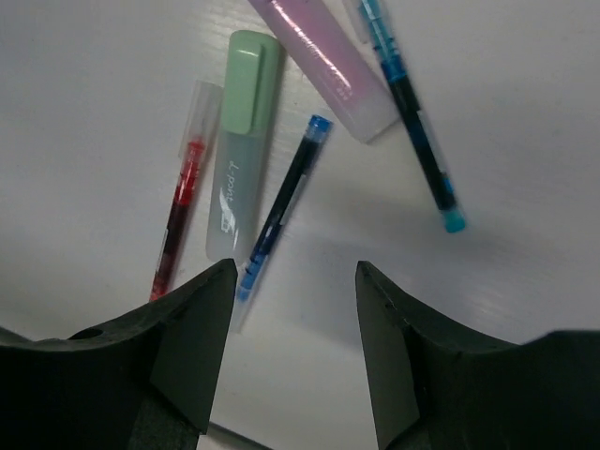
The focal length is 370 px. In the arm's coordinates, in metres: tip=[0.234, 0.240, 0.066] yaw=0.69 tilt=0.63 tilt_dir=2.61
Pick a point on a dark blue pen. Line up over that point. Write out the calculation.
Dark blue pen: at (281, 206)
Going straight down, the gripper lands at: (320, 232)
Error right in the picture: about -0.020 m
Error up in the picture: about 0.015 m
Picture right, in the arm's axes = (cos(yaw), sin(yaw)) = (cos(0.69), sin(0.69)) = (0.771, 0.637)
Picture up, in the arm's axes = (-sin(yaw), cos(yaw)) = (-0.637, 0.771)
Move = error right * picture right + error up * picture up = -0.020 * (0.771, 0.637) + 0.015 * (-0.637, 0.771) = (-0.025, -0.001) m
Goal = tip + move = (0.234, 0.240) + (-0.025, -0.001) = (0.209, 0.239) m
Distance to move = sqrt((-0.025)^2 + (-0.001)^2) = 0.025 m
Lined up already (within 0.02 m)? 0.025 >= 0.02, so no
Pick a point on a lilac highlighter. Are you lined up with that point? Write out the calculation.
Lilac highlighter: at (323, 61)
Going straight down, the gripper lands at: (320, 232)
Error right in the picture: about 0.003 m
Error up in the picture: about 0.083 m
Picture right, in the arm's axes = (cos(yaw), sin(yaw)) = (cos(0.69), sin(0.69)) = (0.771, 0.637)
Picture up, in the arm's axes = (-sin(yaw), cos(yaw)) = (-0.637, 0.771)
Move = error right * picture right + error up * picture up = 0.003 * (0.771, 0.637) + 0.083 * (-0.637, 0.771) = (-0.051, 0.066) m
Goal = tip + move = (0.234, 0.240) + (-0.051, 0.066) = (0.183, 0.306) m
Distance to move = sqrt((-0.051)^2 + 0.066^2) = 0.083 m
Lined up (within 0.02 m)? 0.083 >= 0.02, so no
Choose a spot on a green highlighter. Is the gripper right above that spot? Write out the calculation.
Green highlighter: at (239, 141)
Going straight down, the gripper lands at: (320, 232)
Error right in the picture: about -0.039 m
Error up in the picture: about 0.048 m
Picture right, in the arm's axes = (cos(yaw), sin(yaw)) = (cos(0.69), sin(0.69)) = (0.771, 0.637)
Picture up, in the arm's axes = (-sin(yaw), cos(yaw)) = (-0.637, 0.771)
Move = error right * picture right + error up * picture up = -0.039 * (0.771, 0.637) + 0.048 * (-0.637, 0.771) = (-0.061, 0.012) m
Goal = tip + move = (0.234, 0.240) + (-0.061, 0.012) = (0.173, 0.252) m
Distance to move = sqrt((-0.061)^2 + 0.012^2) = 0.062 m
Lined up (within 0.02 m)? 0.062 >= 0.02, so no
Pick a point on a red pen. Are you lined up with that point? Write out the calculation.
Red pen: at (178, 220)
Going straight down, the gripper lands at: (320, 232)
Error right in the picture: about -0.082 m
Error up in the picture: about 0.003 m
Picture right, in the arm's axes = (cos(yaw), sin(yaw)) = (cos(0.69), sin(0.69)) = (0.771, 0.637)
Picture up, in the arm's axes = (-sin(yaw), cos(yaw)) = (-0.637, 0.771)
Move = error right * picture right + error up * picture up = -0.082 * (0.771, 0.637) + 0.003 * (-0.637, 0.771) = (-0.065, -0.050) m
Goal = tip + move = (0.234, 0.240) + (-0.065, -0.050) = (0.169, 0.190) m
Distance to move = sqrt((-0.065)^2 + (-0.050)^2) = 0.082 m
Lined up (within 0.02 m)? 0.082 >= 0.02, so no
